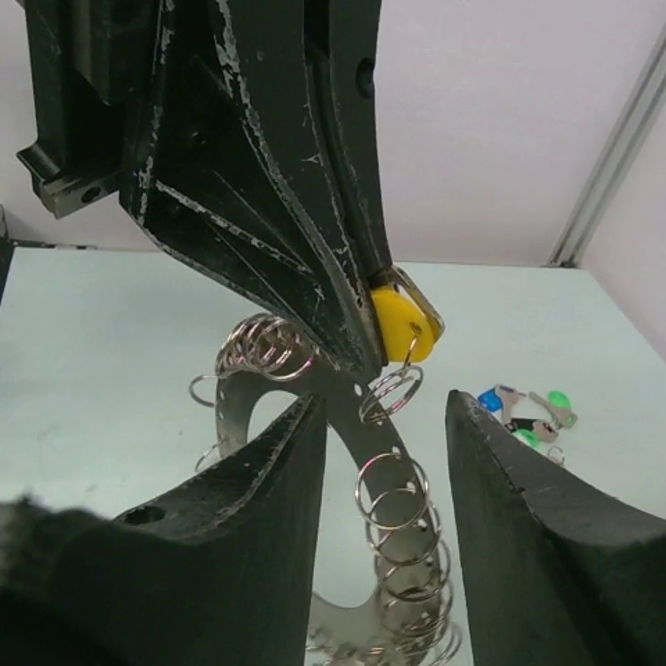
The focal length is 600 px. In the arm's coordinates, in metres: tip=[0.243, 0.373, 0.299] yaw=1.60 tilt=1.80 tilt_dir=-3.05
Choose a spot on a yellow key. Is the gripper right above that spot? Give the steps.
Yellow key: at (405, 326)
Going straight down, the gripper lands: below the image
Error right in the image ≈ 0.002 m
Error up in the image ≈ 0.017 m
Image right, in the arm's axes = (cos(yaw), sin(yaw)) = (cos(1.60), sin(1.60)) = (-0.029, 1.000)
Image up, in the arm's axes = (-sin(yaw), cos(yaw)) = (-1.000, -0.029)
Move = error right × image right + error up × image up = 0.002 × (-0.029, 1.000) + 0.017 × (-1.000, -0.029) = (-0.017, 0.002) m
Goal = tip + move = (0.243, 0.373) + (-0.017, 0.002) = (0.226, 0.375) m
Distance to move = √((-0.017)² + 0.002²) = 0.017 m
Lined up (within 0.02 m)? 0.017 < 0.02, so yes
